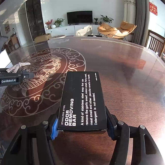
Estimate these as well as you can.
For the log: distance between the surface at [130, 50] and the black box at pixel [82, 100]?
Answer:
about 0.358 m
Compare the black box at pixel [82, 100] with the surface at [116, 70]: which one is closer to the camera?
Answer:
the black box at pixel [82, 100]
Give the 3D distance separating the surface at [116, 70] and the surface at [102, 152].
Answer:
about 0.187 m
